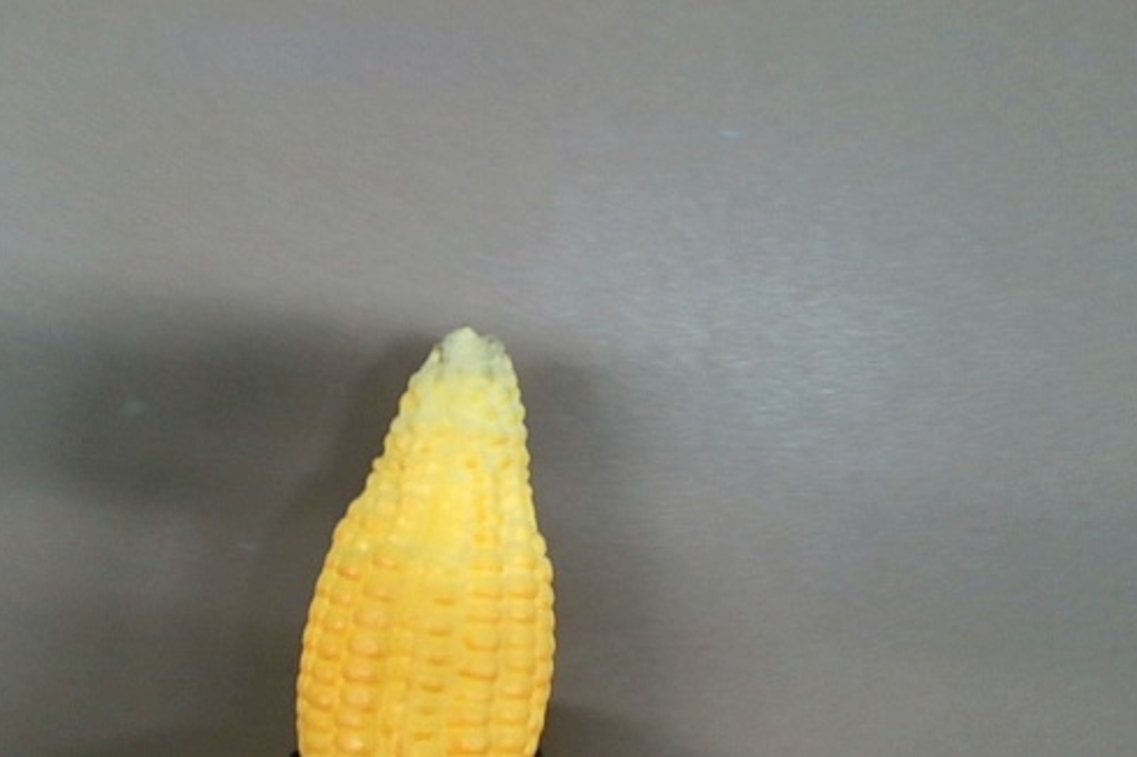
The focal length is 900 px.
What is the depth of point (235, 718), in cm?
17.5
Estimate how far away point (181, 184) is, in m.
0.163
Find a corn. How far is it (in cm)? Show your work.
Position in the image: (427, 660)
Edge pixels: (300, 671), (550, 677)
Apparent size = √((550 − 300)² + (677 − 671)²) = 250 px
Real size ≈ 3.9 cm
Distance = focal length × real size ÷ apparent size = 900 × 3.9 ÷ 250 = 14.0 cm
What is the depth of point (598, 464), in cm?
16.6
